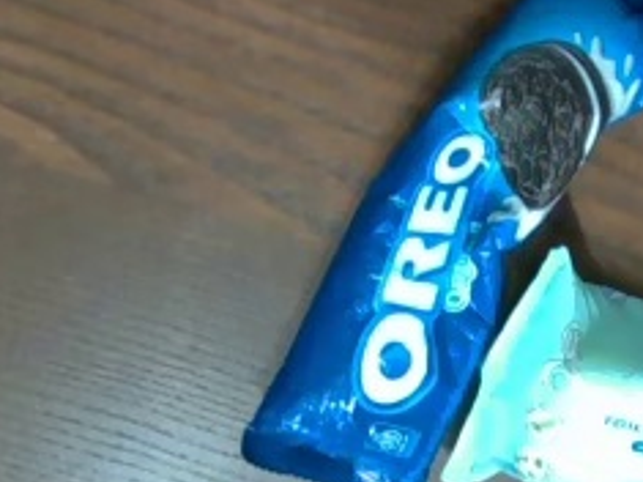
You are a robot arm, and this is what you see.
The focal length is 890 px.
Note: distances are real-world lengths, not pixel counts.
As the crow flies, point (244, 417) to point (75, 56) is 13.1 centimetres.
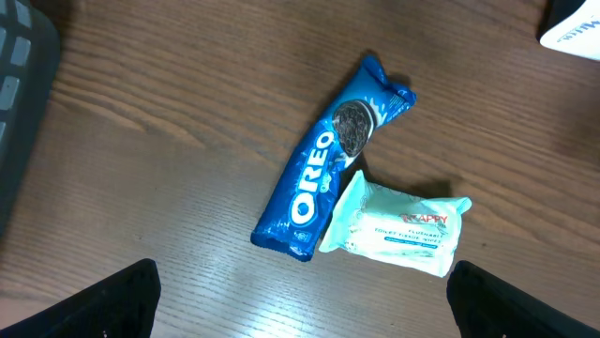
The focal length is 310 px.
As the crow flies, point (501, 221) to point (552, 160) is 7.9 centimetres.
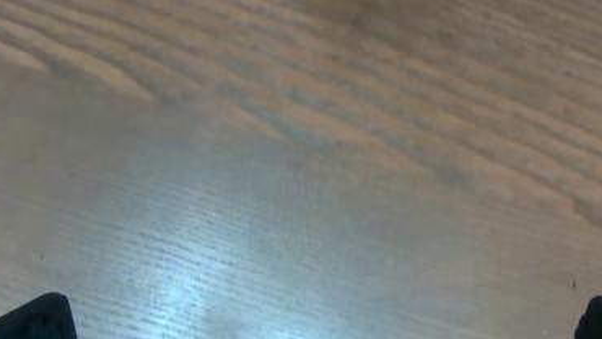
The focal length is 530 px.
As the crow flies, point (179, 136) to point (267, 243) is 7.8 centimetres.
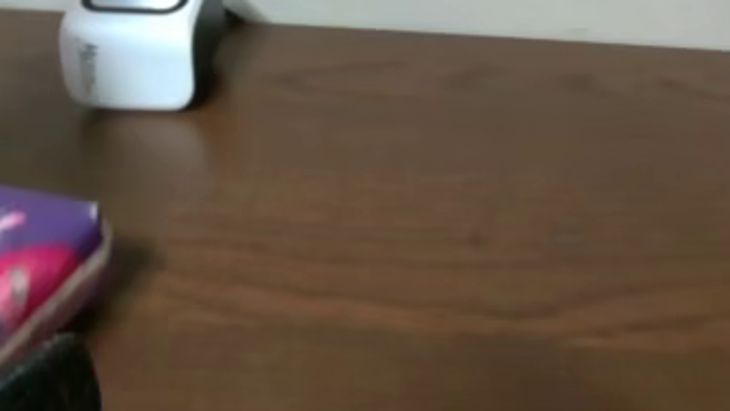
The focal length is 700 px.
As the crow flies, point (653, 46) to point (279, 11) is 32.6 centimetres.
